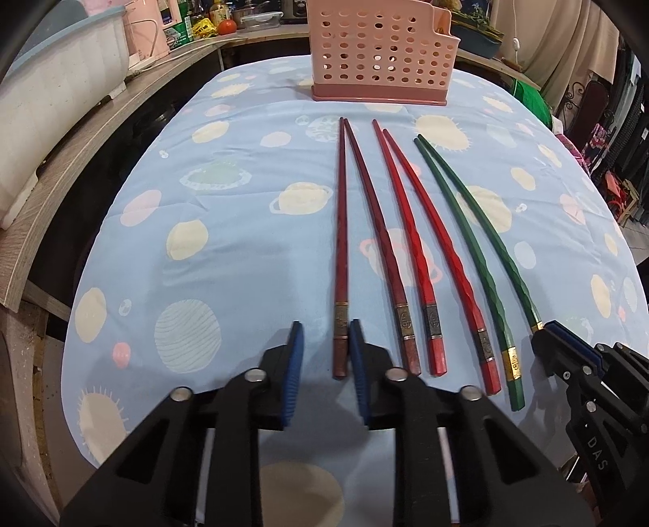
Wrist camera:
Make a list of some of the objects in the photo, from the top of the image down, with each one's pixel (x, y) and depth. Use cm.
red chopstick: [476, 322], 12.2 cm
green chopstick: [504, 337], 11.6 cm
red chopstick: [340, 341], 12.3 cm
red chopstick: [410, 356], 11.7 cm
red chopstick: [438, 367], 11.2 cm

